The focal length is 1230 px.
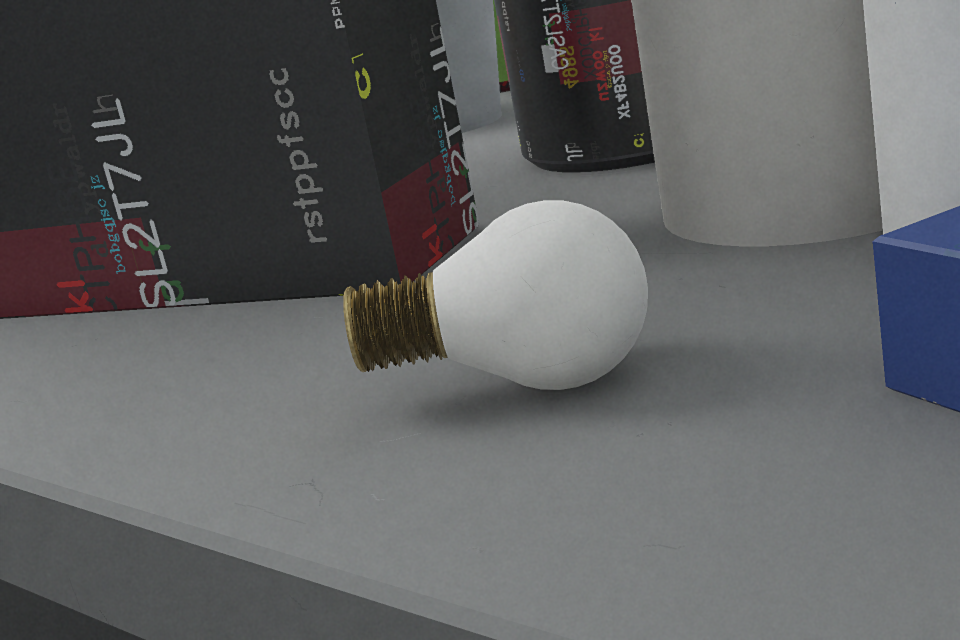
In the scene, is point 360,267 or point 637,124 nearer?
point 360,267

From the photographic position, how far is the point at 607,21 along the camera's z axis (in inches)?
14.87

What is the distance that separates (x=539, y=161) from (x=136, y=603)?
227 millimetres

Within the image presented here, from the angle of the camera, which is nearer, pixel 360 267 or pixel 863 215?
pixel 863 215

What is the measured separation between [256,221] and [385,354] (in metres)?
0.10

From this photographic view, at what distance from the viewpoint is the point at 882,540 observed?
0.16m

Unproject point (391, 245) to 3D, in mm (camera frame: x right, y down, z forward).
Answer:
(-22, -19, 307)

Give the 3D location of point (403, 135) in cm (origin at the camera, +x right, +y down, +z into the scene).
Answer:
(-2.0, -4.7, 31.6)

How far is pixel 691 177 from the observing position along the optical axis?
0.30 metres

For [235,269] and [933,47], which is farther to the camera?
[235,269]

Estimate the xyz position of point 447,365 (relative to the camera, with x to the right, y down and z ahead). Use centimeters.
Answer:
(-0.7, 0.9, 25.6)

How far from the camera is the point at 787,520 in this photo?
172 mm

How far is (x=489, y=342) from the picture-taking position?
0.22 metres

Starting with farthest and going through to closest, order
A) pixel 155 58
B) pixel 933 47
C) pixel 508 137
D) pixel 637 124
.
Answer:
pixel 508 137, pixel 637 124, pixel 155 58, pixel 933 47

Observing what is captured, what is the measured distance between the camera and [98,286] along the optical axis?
345mm

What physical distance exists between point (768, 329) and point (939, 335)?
0.173ft

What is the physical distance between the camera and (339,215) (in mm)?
309

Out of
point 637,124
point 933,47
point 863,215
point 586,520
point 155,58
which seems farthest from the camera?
point 637,124

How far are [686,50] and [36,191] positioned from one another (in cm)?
18.1

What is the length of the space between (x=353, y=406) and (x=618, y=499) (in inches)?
2.91

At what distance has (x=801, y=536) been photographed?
0.17m

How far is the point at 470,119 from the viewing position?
515 millimetres

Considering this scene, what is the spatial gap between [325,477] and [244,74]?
13.0 cm
